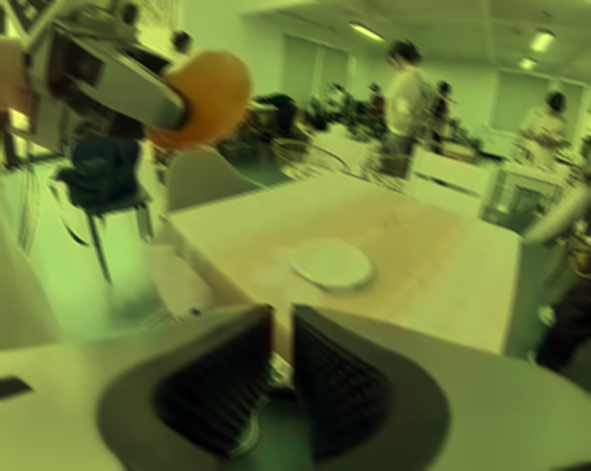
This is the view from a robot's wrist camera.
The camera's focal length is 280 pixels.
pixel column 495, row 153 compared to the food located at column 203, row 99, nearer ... food located at column 203, row 99
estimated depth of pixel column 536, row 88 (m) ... 4.274
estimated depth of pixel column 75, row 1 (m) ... 0.114
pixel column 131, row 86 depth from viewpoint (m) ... 0.141
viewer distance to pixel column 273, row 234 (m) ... 0.641
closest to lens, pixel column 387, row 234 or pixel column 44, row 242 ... pixel column 387, row 234
